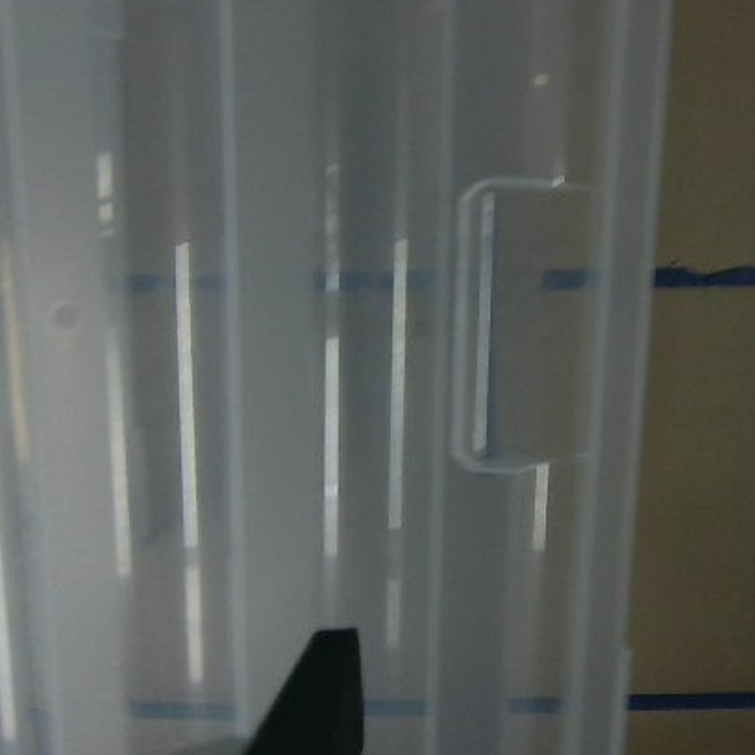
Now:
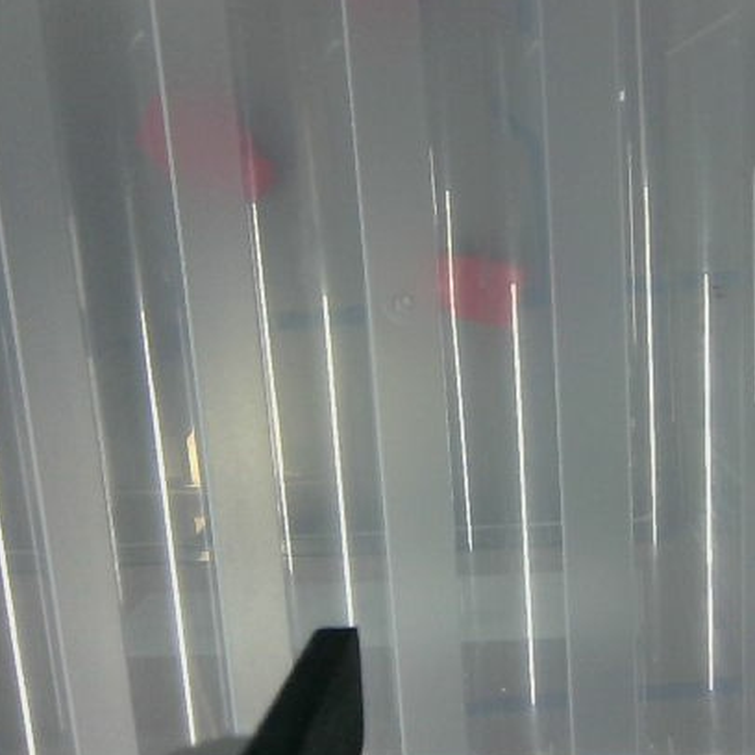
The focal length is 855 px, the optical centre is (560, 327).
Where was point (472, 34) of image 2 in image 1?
out of view
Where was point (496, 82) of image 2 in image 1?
out of view
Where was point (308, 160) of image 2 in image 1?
out of view
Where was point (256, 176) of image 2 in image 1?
out of view
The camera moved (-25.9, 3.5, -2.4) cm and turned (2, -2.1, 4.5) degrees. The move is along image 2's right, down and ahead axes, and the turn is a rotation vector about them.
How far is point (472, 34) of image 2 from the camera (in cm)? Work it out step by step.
In image 1: out of view, so can't triangulate
Depth ≈ 35.8 cm
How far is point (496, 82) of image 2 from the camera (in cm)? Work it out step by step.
In image 1: out of view, so can't triangulate
Depth ≈ 36.2 cm
